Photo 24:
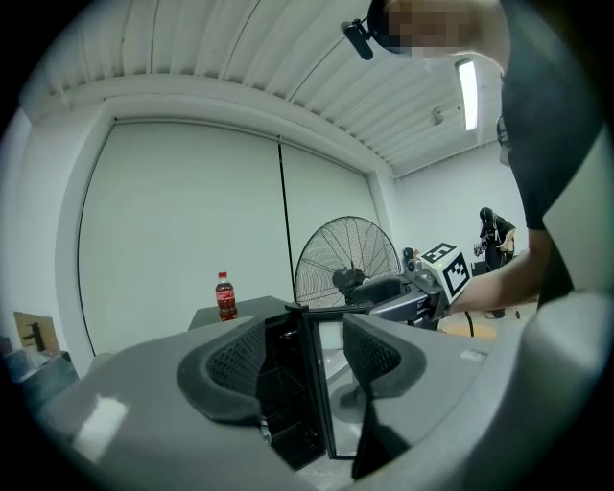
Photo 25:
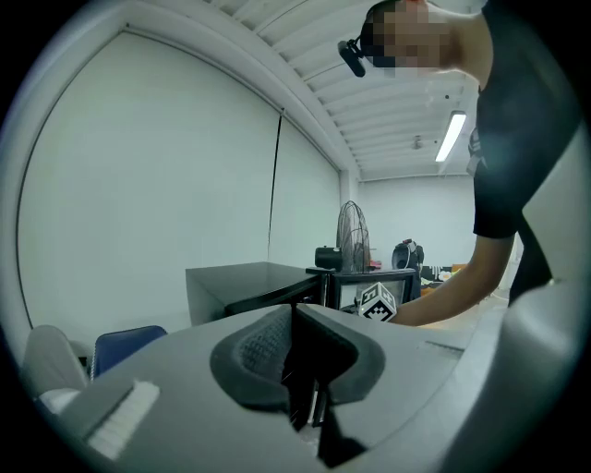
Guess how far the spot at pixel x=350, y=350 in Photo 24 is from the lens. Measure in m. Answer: 0.08
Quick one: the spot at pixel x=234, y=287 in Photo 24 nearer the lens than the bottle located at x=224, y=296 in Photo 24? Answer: no
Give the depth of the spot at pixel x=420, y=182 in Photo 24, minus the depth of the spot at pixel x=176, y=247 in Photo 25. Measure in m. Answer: 1.90
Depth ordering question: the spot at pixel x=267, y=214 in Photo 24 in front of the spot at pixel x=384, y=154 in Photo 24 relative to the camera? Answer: yes
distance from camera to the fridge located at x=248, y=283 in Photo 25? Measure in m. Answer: 0.34
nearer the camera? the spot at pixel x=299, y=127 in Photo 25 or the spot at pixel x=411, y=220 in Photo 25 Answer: spot at pixel x=299, y=127 in Photo 25
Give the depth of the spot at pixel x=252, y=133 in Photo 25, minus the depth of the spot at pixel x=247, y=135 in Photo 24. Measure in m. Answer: -0.19
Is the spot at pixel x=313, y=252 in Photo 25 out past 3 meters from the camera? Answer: no
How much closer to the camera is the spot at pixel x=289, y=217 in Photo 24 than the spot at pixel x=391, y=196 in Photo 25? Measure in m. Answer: 1.69
